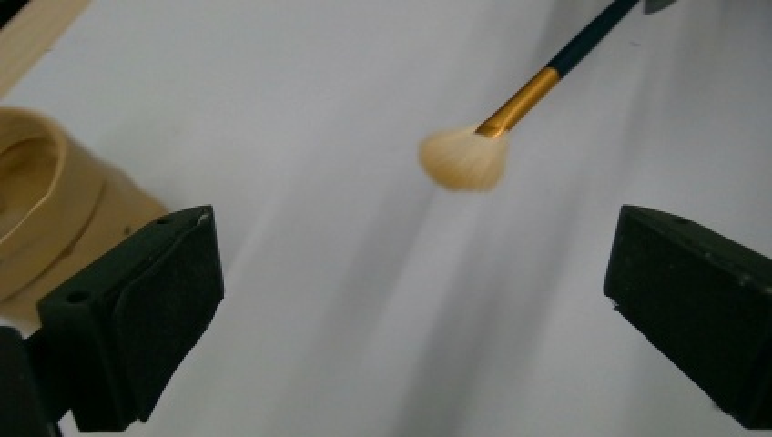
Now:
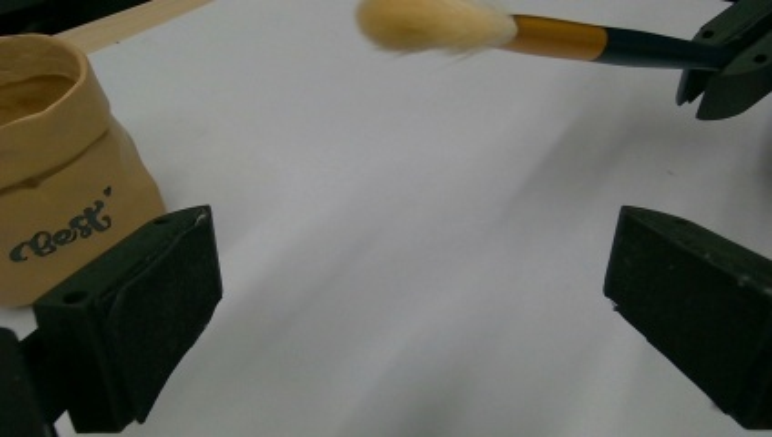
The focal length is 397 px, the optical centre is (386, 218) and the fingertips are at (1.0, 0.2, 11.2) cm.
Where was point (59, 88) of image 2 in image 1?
[36, 149]
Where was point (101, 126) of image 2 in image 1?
[98, 181]
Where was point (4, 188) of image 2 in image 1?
[45, 269]
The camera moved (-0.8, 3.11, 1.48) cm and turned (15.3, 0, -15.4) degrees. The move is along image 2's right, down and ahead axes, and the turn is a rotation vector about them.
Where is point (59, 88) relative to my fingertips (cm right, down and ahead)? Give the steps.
In image 1: (36, 149)
Lens distortion: small
Corrected for the turn = (36, 149) rotated by (-15.3, 0, 15.4) degrees = (66, 168)
Parallax in y = 168 - 88 = 80 px
Pixels from centre = 168 - 218 = -50 px
Depth = (focal length * move down - pixels from centre * move ahead) / parallax = (397 * 3.11 - (-50) * 1.48) / 80 = (1234.67 - (-74)) / 80 = 1308.67 / 80 = 16.4 cm
Right of the camera ≈ -13.7 cm
Down from the camera ≈ -5.5 cm
Offset = (right, down, depth) - fingertips = (-13.7, -5.5, 16.4) - (1.0, 0.2, 11.2) = (-14.7, -5.7, 5.2) cm
Would the fingertips close on that exact spot? no
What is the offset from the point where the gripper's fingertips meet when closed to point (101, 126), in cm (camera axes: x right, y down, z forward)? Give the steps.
In image 1: (98, 181)
Lens distortion: small
Corrected for the turn = (98, 181) rotated by (-15.3, 0, 15.4) degrees = (108, 212)
Parallax in y = 212 - 126 = 86 px
Pixels from centre = 212 - 218 = -6 px
Depth = (focal length * move down - pixels from centre * move ahead) / parallax = (397 * 3.11 - (-6) * 1.48) / 86 = (1234.67 - (-8.88)) / 86 = 1243.55 / 86 = 14.5 cm
Right of the camera ≈ -10.6 cm
Down from the camera ≈ -3.4 cm
Offset = (right, down, depth) - fingertips = (-10.6, -3.4, 14.5) - (1.0, 0.2, 11.2) = (-11.6, -3.6, 3.3) cm
Would the fingertips close on that exact spot? no
